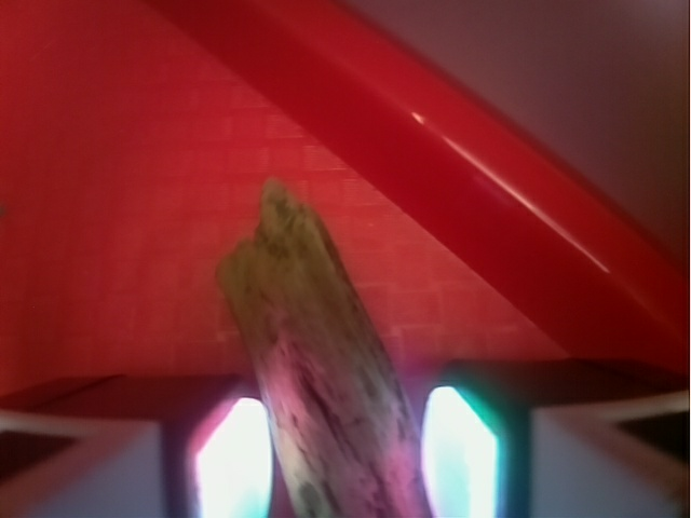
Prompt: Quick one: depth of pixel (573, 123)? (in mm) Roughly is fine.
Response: approximately 69 millimeters

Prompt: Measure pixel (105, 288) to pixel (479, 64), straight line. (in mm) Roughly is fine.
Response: approximately 85 millimeters

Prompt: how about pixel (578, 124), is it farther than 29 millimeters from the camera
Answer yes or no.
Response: yes

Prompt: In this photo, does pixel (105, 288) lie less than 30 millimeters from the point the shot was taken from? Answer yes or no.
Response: no

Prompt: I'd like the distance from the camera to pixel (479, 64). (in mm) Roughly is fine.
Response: approximately 70 millimeters

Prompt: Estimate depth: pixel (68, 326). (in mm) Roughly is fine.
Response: approximately 60 millimeters

